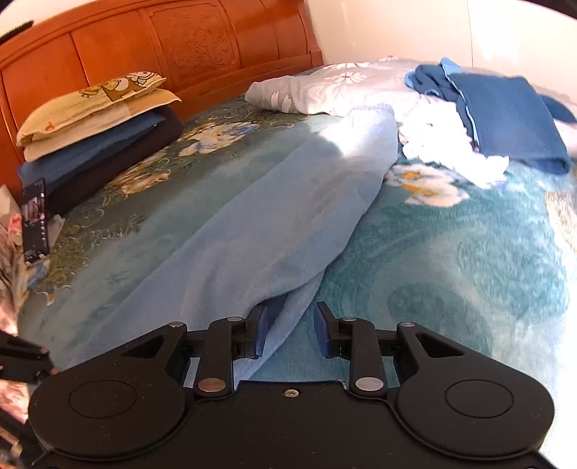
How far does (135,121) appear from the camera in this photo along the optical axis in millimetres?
531

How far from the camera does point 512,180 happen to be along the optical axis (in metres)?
0.261

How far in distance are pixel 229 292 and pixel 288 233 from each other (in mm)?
70

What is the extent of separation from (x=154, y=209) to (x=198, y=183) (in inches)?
3.29

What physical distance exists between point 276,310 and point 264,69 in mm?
1262

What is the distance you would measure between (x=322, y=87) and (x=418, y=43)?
1.243 metres

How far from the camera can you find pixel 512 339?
12.8cm

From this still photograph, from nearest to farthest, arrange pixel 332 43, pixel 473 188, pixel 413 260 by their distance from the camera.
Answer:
pixel 413 260
pixel 473 188
pixel 332 43

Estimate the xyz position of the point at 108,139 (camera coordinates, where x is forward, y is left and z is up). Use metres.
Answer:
(0.483, 0.428, 0.237)

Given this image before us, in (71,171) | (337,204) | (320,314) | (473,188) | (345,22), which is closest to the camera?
(320,314)

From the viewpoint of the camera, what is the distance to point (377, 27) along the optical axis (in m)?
1.236

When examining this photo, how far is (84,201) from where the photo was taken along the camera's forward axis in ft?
1.612

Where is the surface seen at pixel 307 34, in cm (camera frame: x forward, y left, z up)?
(123.8, -8.5, 121.2)

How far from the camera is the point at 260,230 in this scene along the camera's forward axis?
23.7 centimetres

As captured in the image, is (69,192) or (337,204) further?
(69,192)

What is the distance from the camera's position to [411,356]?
0.067 metres

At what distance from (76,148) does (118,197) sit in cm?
16.8

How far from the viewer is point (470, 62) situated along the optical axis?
1063mm

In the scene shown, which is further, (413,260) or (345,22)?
(345,22)

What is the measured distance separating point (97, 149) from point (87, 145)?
0.096 feet

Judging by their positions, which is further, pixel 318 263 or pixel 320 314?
pixel 318 263

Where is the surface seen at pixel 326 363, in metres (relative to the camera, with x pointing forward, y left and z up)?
(0.154, -0.021, -0.075)

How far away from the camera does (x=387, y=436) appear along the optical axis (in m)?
0.039
